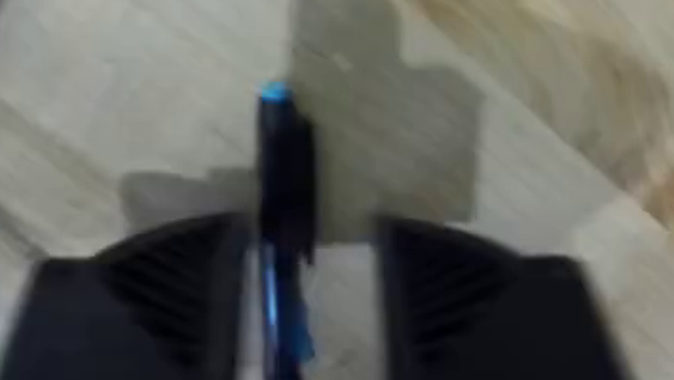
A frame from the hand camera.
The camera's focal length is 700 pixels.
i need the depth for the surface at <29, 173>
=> It's 0.20 m away.
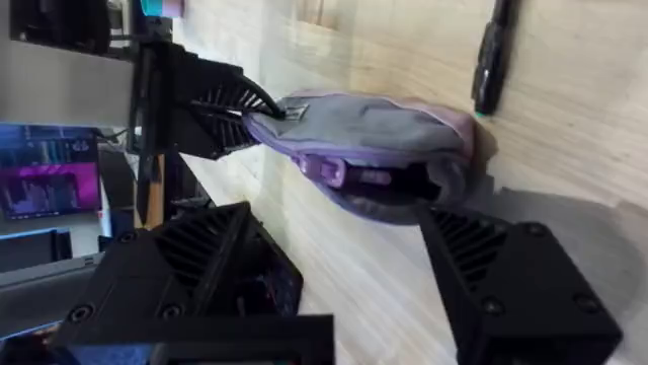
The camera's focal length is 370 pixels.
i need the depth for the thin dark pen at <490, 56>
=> It's 0.23 m away.
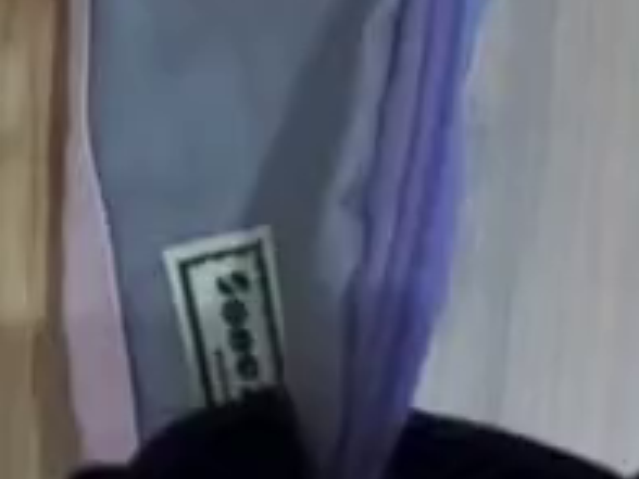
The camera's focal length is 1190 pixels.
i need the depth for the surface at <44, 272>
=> It's 0.26 m away.
